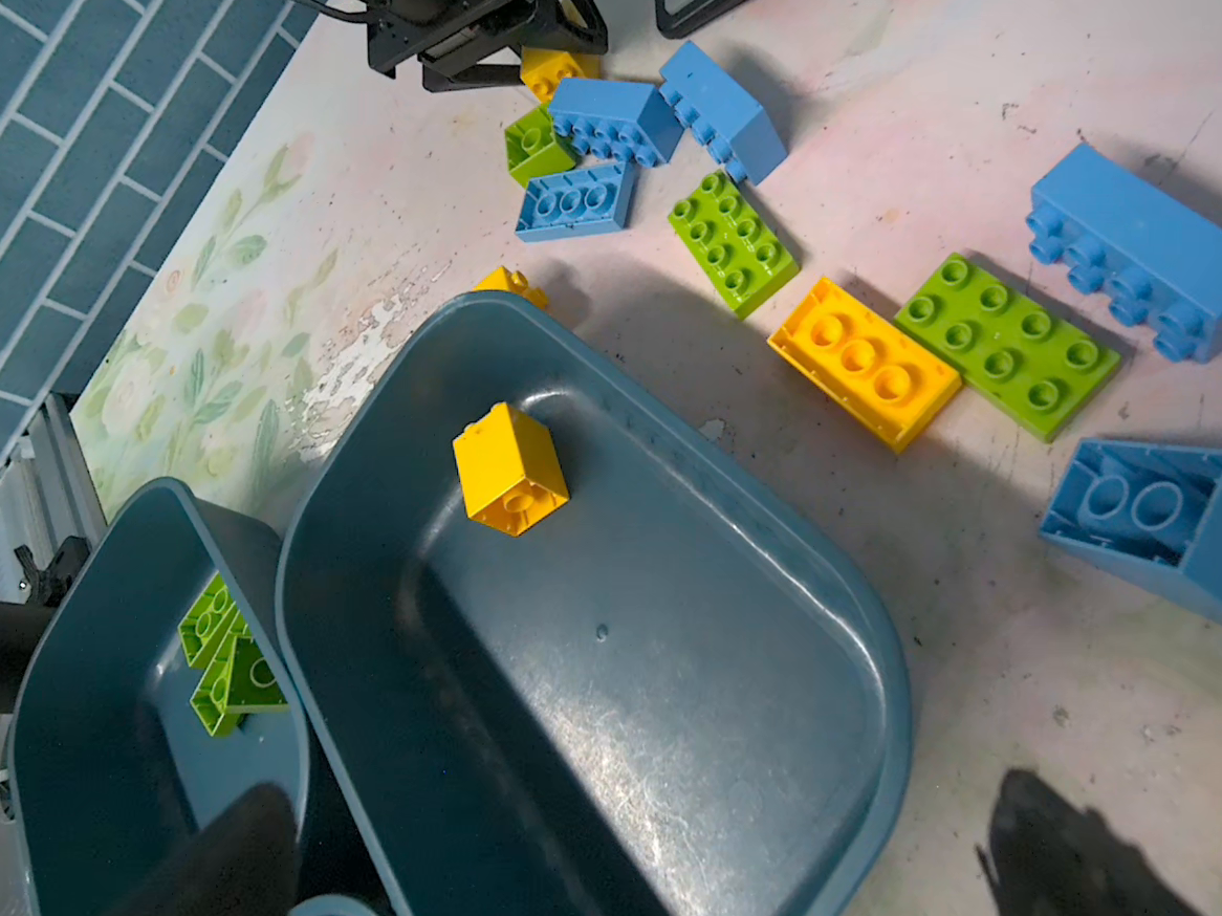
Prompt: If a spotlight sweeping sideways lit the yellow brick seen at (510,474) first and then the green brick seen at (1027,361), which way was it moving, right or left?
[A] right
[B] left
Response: A

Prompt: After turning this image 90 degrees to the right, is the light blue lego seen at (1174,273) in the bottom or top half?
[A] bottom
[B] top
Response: A

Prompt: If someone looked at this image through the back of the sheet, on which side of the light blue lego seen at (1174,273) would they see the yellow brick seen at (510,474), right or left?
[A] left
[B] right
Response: B

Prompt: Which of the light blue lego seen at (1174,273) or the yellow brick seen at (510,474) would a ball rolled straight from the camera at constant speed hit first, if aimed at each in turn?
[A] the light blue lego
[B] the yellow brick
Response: A

